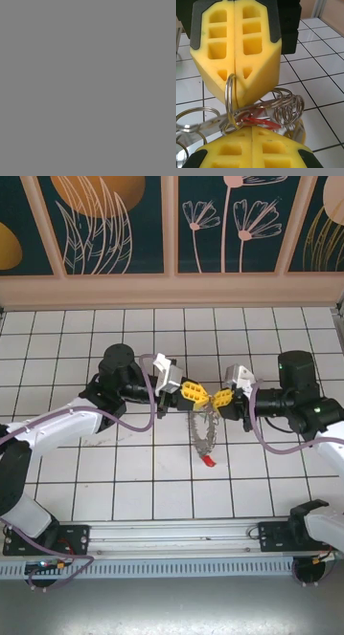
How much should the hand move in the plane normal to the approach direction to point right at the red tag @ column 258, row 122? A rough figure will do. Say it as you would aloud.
Zero centimetres to the right, then one centimetre up

